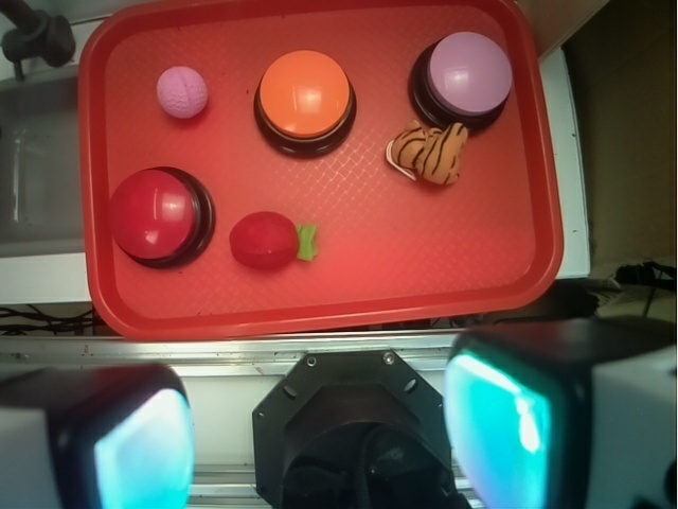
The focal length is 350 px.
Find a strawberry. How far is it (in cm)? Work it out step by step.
Pixel: (265, 241)
Endpoints: (229, 240), (313, 240)
Span in pixels = 313 - 229 = 84 px
True span ≈ 6.6 cm
Depth = focal length * true span / span in pixels = 350 * 6.6 / 84 = 27.5 cm
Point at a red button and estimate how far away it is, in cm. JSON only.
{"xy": [156, 216], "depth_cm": 26.3}
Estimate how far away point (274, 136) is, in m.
0.28
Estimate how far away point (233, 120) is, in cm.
30.4
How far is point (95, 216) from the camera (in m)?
0.29
